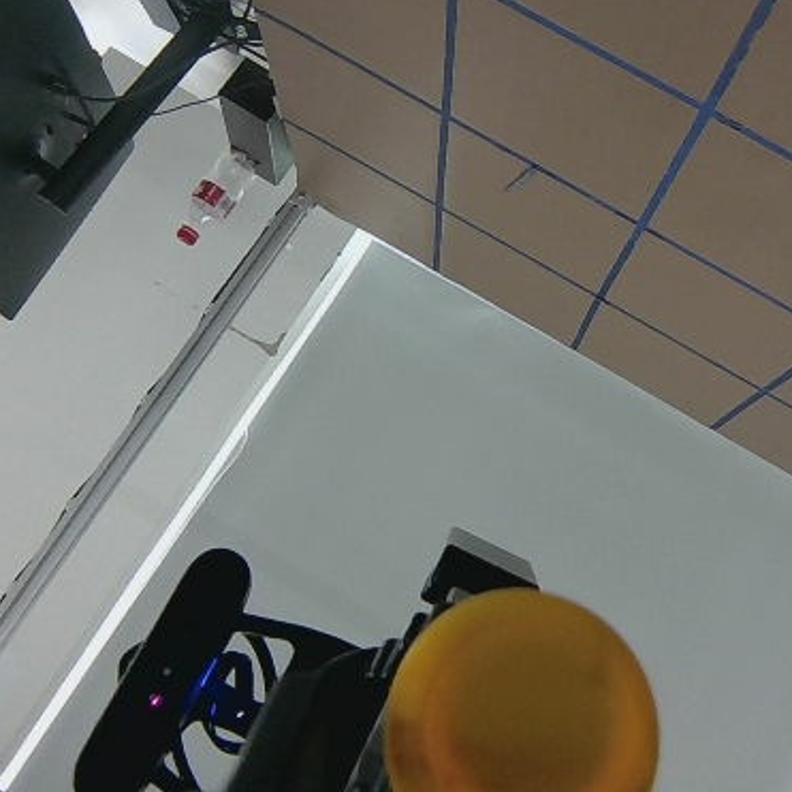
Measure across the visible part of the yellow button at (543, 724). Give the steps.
True size ≈ 4.5 cm
Edge pixels: (387, 724), (656, 724)
Apparent size = 656 - 387 = 269 px
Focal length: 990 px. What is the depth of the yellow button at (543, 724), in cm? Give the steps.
Depth = focal length · true size / apparent size = 990 · 4.5 / 269 = 16.6 cm
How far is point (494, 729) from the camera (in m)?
0.161
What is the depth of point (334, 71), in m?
1.101
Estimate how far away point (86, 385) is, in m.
2.515
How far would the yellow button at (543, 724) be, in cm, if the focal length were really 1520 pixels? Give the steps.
Depth = focal length · true size / apparent size = 1520 · 4.5 / 269 = 25.4 cm
